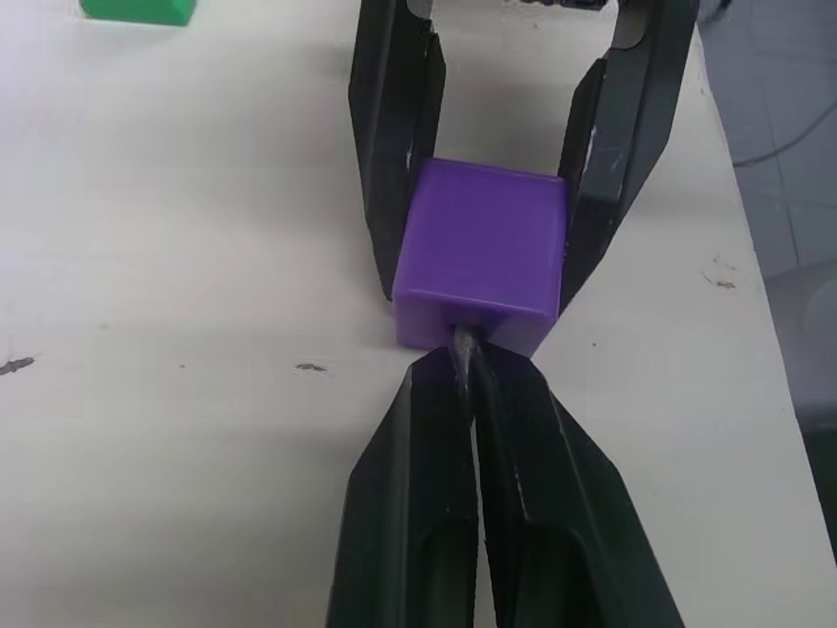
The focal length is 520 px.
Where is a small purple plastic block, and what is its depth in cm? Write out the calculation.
Location: (480, 261)
Opposite edges: (402, 251), (561, 266)
Span in the image = √((561 − 402)² + (266 − 251)²) = 160 px
Actual span ≈ 2.9 cm
Distance from the camera = focal length × actual span / span in the image = 520 × 2.9 / 160 = 9.4 cm
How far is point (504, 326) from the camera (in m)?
0.095
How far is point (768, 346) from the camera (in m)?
0.119
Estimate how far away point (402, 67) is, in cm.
9.6
